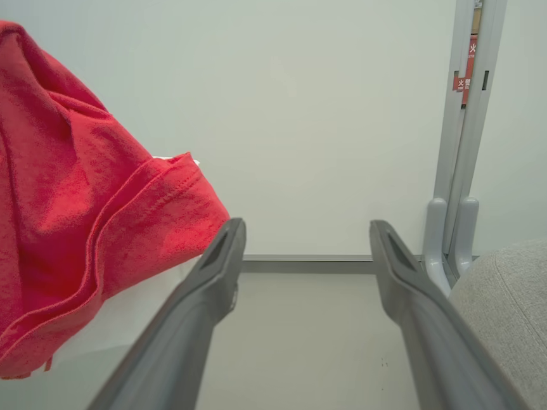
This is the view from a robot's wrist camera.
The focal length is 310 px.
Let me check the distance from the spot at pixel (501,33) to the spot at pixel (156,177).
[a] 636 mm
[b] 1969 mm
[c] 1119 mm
a
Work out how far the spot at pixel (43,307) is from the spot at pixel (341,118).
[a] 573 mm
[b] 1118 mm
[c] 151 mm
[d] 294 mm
a
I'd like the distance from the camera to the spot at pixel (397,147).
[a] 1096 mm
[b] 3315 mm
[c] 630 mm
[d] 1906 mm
c
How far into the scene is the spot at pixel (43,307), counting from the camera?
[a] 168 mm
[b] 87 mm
a
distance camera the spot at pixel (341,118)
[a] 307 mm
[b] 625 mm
b
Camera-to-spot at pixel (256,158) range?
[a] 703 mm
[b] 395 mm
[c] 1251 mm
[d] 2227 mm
a
